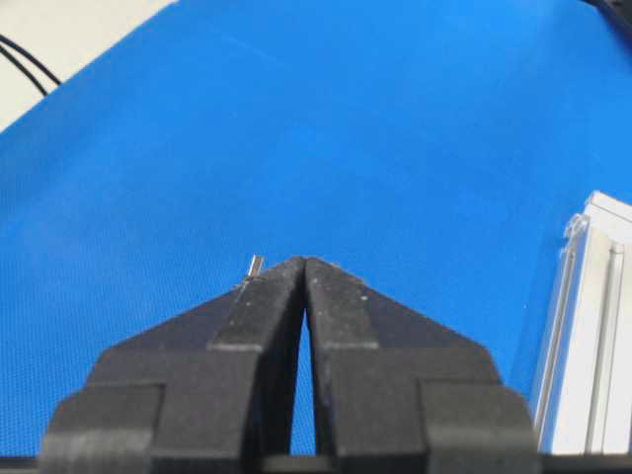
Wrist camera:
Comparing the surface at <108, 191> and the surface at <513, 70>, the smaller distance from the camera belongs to the surface at <108, 191>.
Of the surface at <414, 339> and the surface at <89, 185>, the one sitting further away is the surface at <89, 185>.
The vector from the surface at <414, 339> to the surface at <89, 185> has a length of 23.2 cm.
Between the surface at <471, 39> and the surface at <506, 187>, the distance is 14.2 cm.
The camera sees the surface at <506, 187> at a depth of 34.6 cm.
